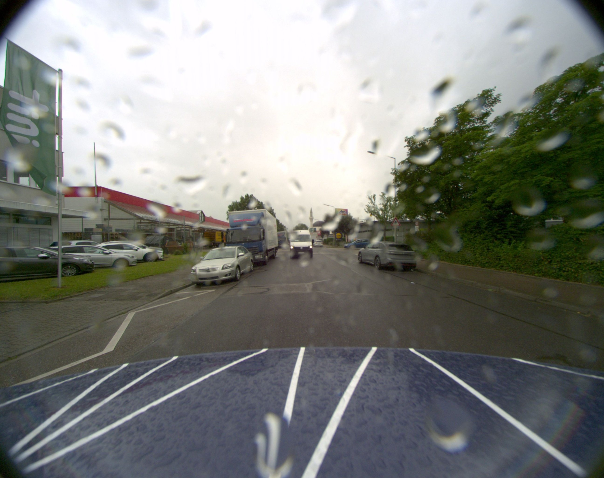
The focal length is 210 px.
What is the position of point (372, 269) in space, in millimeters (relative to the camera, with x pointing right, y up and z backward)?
(4009, -1607, -12208)

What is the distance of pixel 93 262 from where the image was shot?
11515 millimetres

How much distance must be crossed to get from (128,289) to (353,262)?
12.4 meters

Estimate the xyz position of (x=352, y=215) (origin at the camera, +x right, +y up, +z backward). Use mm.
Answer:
(10243, 5386, -44306)

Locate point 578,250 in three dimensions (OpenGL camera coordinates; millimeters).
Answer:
(8449, -278, -6509)

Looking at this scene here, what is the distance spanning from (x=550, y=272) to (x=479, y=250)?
285cm

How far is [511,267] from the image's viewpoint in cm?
849

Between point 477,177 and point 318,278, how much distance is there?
9.56 meters

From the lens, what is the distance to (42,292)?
6743 millimetres

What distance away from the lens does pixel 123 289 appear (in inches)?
300

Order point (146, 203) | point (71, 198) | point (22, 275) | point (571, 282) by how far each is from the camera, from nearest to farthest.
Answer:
point (571, 282) < point (22, 275) < point (71, 198) < point (146, 203)

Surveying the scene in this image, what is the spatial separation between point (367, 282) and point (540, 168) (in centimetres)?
797

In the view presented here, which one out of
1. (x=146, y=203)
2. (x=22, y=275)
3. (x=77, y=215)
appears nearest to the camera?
(x=22, y=275)

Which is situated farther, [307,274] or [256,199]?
[256,199]

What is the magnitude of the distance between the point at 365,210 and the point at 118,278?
33.0 m

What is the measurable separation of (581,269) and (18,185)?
31.3m

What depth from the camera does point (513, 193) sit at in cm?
858

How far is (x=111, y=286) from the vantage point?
7.83m

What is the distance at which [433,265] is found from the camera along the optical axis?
12.8 m

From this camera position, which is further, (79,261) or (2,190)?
(2,190)

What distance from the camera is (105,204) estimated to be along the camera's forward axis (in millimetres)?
28845

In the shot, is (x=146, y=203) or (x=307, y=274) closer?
(x=307, y=274)

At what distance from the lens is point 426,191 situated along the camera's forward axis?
15.2 meters
